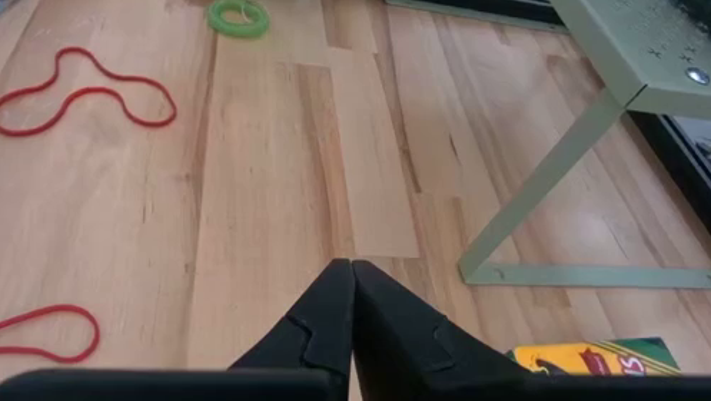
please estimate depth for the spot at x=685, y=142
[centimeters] It's roughly 42.1 centimeters from the lens.
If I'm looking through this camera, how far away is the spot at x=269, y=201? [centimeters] I'd estimate 28.7 centimeters.
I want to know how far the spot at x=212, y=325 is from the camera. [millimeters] 231 millimeters, roughly.
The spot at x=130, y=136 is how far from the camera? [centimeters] Close to 28.5 centimeters.
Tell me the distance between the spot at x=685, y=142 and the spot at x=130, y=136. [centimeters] Best guess: 44.8 centimeters.
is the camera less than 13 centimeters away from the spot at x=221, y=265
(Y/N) N.
